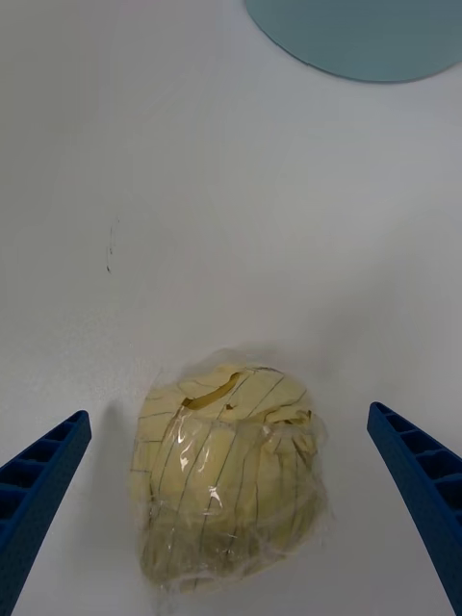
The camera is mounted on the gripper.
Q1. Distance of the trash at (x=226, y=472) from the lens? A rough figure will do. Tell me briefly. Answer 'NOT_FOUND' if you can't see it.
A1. It's roughly 95 mm from the lens.

